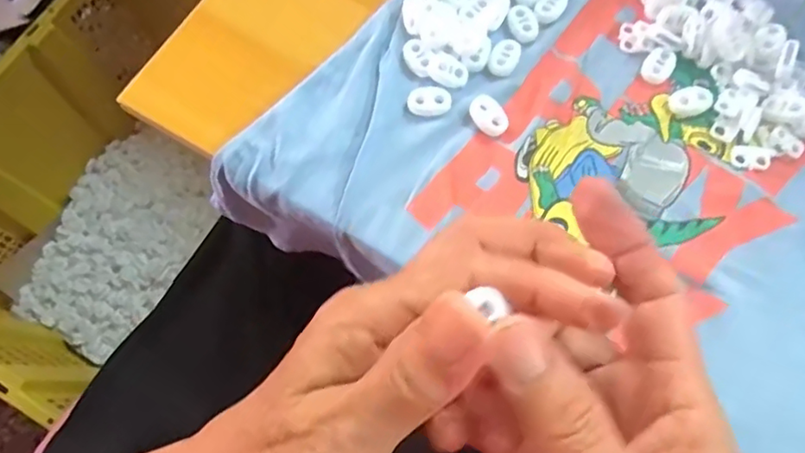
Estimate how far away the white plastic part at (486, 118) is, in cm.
31.7
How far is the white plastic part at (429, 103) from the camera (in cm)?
31.9
